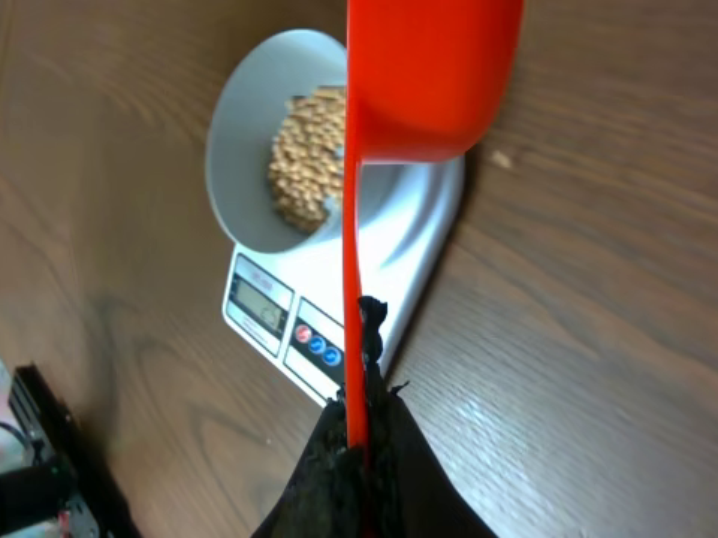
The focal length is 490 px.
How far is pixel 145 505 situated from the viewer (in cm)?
48.0

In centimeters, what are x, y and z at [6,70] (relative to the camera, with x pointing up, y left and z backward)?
(31.9, 56.7, -76.3)

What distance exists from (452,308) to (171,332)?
0.29m

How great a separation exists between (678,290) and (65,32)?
2.458 feet

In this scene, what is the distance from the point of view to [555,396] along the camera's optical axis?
24.9 centimetres

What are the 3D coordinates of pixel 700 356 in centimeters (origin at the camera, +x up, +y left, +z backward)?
(-3.8, -15.0, -21.3)

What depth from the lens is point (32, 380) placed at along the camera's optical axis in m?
0.64

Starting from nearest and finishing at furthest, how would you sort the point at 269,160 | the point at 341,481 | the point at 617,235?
the point at 341,481 < the point at 617,235 < the point at 269,160

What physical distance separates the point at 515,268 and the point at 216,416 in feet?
0.94

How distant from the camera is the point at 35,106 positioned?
684 millimetres

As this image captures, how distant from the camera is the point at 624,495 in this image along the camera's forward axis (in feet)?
0.75

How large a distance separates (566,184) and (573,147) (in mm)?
19

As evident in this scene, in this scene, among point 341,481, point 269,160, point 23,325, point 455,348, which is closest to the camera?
point 341,481

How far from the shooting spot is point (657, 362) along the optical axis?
0.733ft

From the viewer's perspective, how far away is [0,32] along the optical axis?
0.76 m

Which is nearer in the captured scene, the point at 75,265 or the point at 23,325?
the point at 75,265

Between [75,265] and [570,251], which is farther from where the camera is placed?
[75,265]

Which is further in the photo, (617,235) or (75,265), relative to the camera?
(75,265)

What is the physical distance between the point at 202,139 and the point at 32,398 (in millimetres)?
432

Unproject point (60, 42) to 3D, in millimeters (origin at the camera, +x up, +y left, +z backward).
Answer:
(306, 402, -640)

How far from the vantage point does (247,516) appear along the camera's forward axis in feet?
1.27

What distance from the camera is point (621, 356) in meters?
0.23

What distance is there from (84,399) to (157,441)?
0.523 feet
